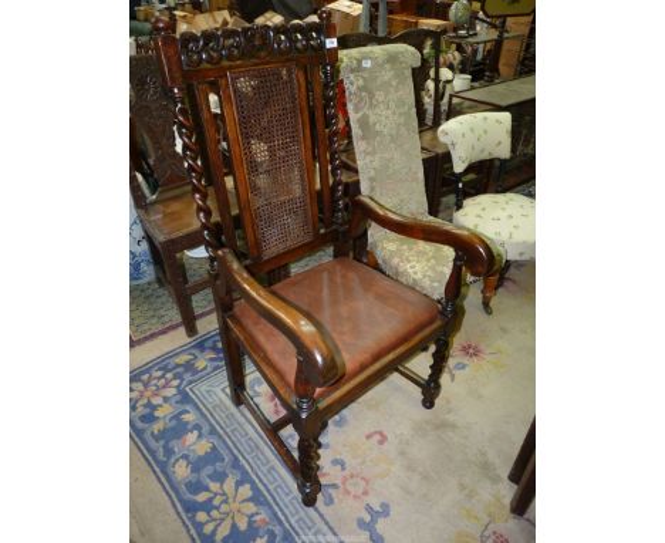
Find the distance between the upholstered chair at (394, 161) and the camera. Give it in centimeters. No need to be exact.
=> 174 centimeters from the camera.
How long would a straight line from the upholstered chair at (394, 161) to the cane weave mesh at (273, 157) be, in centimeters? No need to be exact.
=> ~59 centimeters
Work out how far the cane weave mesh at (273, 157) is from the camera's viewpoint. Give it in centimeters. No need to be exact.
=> The cane weave mesh at (273, 157) sits about 129 centimeters away.
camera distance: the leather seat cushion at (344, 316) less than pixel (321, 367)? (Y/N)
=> N.
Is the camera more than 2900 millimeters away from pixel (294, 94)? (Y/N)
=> N.
